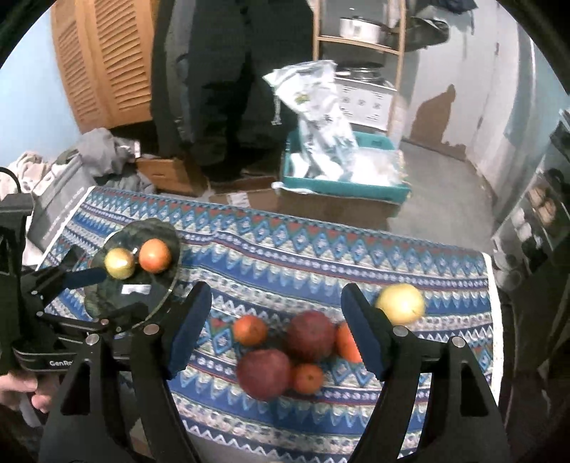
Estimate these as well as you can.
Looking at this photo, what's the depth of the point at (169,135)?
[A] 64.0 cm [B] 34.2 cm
[A]
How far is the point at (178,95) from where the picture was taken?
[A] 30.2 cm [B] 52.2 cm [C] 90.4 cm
[B]
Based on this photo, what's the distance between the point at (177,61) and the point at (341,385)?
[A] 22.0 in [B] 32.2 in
[B]
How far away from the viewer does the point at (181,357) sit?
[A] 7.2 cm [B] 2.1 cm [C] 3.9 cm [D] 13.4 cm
[A]
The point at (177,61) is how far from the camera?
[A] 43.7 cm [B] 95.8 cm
[A]
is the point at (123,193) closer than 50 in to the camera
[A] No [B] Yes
[B]
